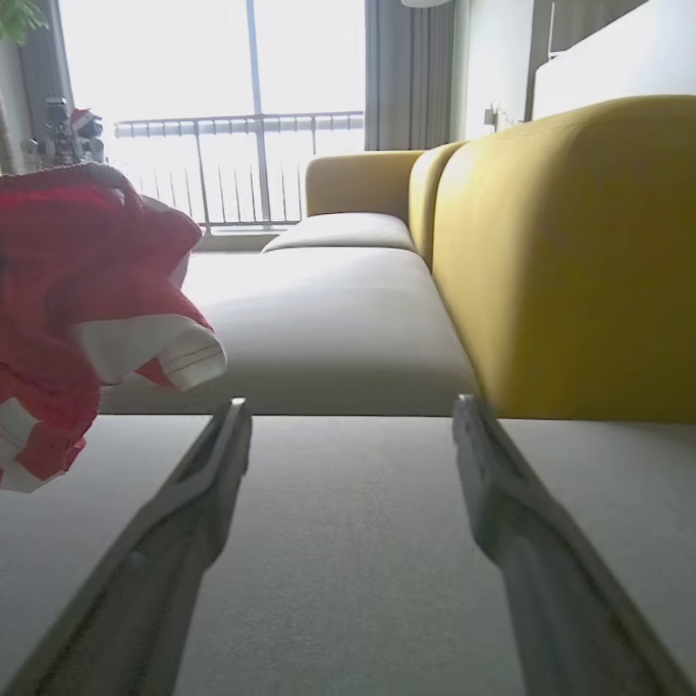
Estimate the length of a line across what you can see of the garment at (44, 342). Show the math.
Physical span ≈ 14.6 cm
Endpoints: (12, 176), (69, 465)
Apparent span = √((69 − 12)² + (465 − 176)²) = 295 px
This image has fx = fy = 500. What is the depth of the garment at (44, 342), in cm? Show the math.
Depth = focal length × physical span ÷ apparent span = 500 × 14.6 ÷ 295 = 24.7 cm
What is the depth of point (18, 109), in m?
3.348
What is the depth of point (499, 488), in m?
0.079
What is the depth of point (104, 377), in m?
0.242
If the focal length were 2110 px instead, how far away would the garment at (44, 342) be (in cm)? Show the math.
Depth = focal length × physical span ÷ apparent span = 2110 × 14.6 ÷ 295 = 104.4 cm
